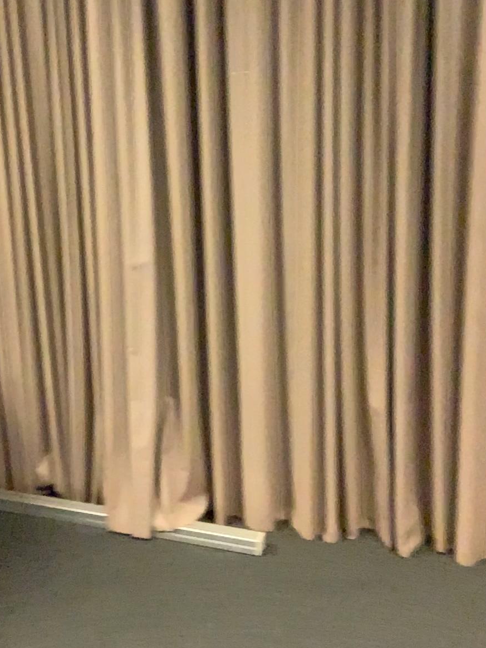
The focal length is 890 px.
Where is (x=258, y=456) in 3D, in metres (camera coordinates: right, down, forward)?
(0.05, 0.40, 2.75)

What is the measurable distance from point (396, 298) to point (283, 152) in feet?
1.70

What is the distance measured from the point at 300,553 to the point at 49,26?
1.70 meters

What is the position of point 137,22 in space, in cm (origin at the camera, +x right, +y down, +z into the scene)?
(-29, -83, 237)

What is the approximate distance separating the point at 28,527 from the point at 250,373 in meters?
0.86

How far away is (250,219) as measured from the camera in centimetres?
252

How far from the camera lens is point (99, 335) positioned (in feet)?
8.72

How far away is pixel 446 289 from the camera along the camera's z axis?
2.46 m

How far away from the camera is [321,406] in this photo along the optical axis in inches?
107

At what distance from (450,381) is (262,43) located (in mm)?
1071

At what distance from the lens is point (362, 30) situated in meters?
2.28

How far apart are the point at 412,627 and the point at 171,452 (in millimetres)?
866

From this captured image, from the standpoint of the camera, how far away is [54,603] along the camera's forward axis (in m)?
2.46

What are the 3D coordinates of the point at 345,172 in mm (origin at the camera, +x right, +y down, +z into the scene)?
(283, -414, 2426)

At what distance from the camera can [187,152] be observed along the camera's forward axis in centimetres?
248

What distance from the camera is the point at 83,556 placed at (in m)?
2.66

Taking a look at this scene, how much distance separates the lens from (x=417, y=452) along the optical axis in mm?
2683
